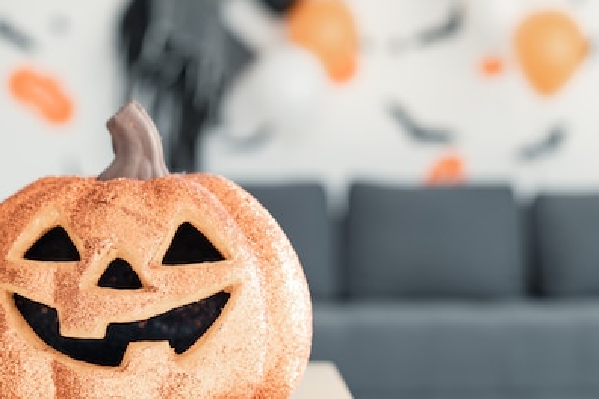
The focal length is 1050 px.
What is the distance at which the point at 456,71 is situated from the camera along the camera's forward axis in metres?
3.84

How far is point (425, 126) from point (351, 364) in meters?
1.39

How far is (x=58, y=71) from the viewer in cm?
390

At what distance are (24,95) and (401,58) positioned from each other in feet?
4.62

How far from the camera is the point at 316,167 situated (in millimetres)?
3842

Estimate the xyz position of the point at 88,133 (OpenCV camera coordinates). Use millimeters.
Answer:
(-782, -244, 3881)

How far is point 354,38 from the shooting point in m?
3.84

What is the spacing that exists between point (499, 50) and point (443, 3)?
0.27 m

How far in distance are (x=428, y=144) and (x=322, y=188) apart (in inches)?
21.9

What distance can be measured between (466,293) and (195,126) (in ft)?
3.63

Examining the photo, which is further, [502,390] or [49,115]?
[49,115]

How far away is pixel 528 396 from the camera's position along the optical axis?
2659 millimetres

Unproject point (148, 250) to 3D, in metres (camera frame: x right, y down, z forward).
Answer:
(-0.11, 0.04, 0.80)

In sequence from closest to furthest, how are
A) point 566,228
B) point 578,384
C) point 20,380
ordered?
point 20,380
point 578,384
point 566,228

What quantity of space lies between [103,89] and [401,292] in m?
1.40

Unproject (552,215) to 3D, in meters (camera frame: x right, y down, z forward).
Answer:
(0.83, 0.05, 3.43)

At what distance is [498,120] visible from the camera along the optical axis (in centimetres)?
384

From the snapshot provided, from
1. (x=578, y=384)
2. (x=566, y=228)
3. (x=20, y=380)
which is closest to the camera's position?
(x=20, y=380)

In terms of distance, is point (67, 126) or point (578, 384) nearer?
point (578, 384)

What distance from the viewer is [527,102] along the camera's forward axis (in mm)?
3830

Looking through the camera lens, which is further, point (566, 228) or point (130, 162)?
point (566, 228)

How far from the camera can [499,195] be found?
344cm

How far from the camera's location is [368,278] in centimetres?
333
